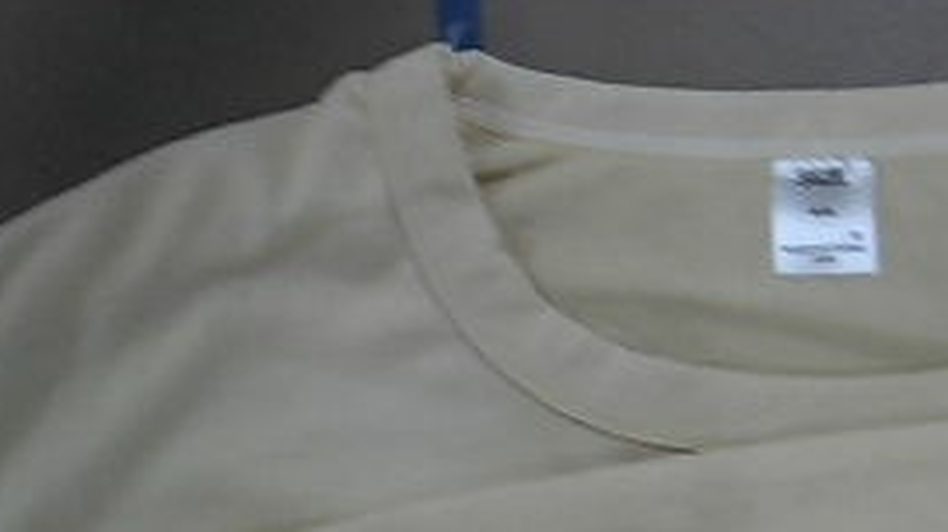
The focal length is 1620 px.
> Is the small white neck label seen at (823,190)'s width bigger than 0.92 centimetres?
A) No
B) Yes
B)
